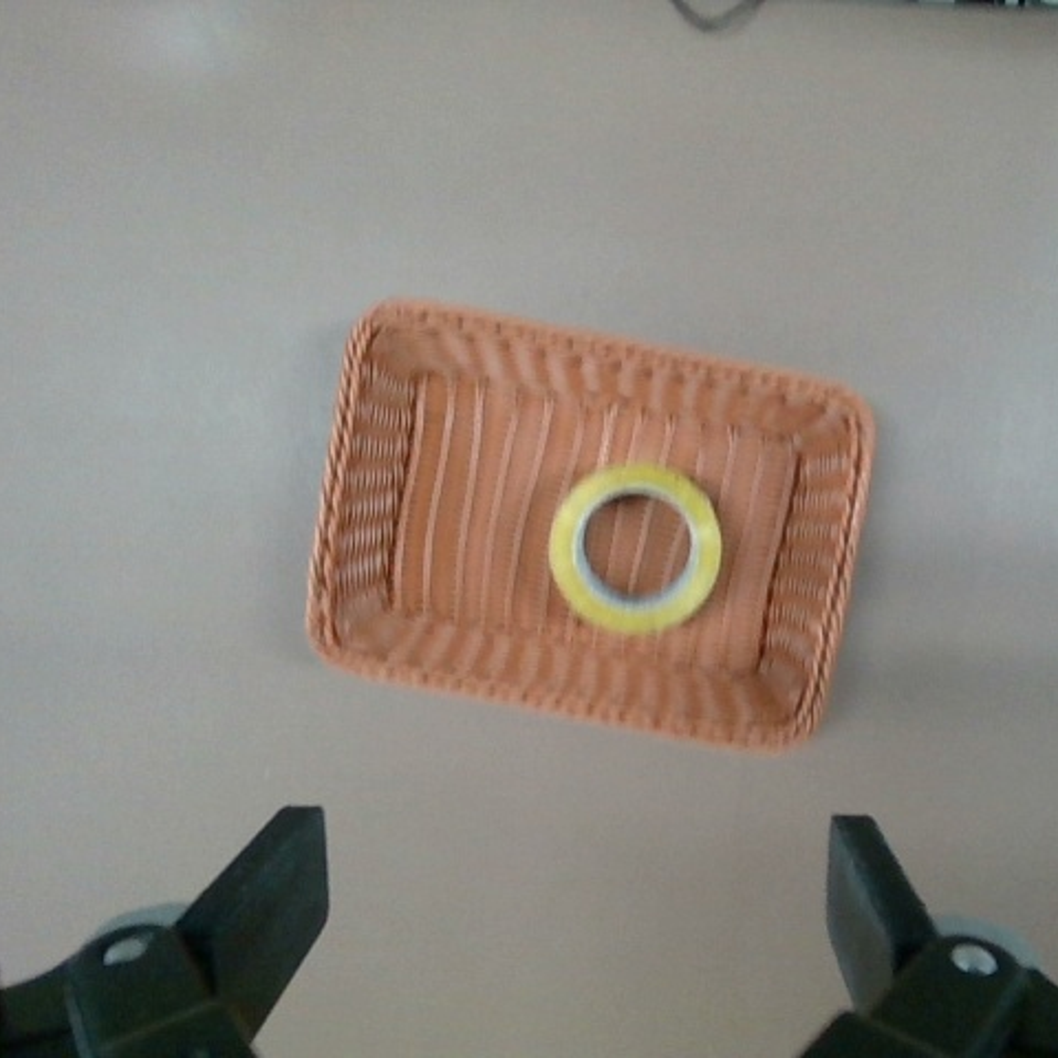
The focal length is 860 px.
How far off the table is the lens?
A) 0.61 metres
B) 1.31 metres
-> A) 0.61 metres
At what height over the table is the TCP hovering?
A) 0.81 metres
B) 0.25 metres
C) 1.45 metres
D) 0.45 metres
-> D) 0.45 metres
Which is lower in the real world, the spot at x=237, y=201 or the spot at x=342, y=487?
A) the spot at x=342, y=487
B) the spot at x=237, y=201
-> B) the spot at x=237, y=201
